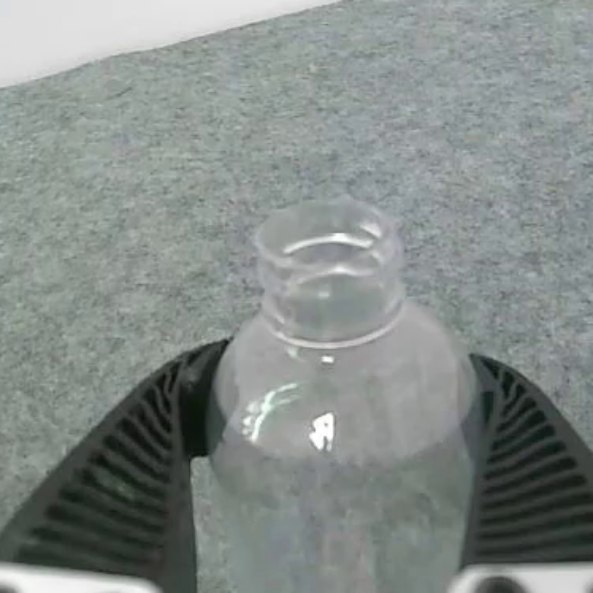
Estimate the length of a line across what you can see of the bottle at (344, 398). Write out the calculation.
Physical size ≈ 4.2 cm
Edge pixels: (213, 398), (476, 398)
Size in pixels = 476 − 213 = 263 px
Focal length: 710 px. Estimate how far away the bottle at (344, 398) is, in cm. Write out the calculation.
Depth = focal length × physical size / size in pixels = 710 × 4.2 / 263 = 11.3 cm
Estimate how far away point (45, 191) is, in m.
0.34
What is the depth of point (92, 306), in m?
0.29
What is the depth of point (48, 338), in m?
0.29
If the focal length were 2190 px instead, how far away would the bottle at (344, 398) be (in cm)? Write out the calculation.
Depth = focal length × physical size / size in pixels = 2190 × 4.2 / 263 = 35.0 cm
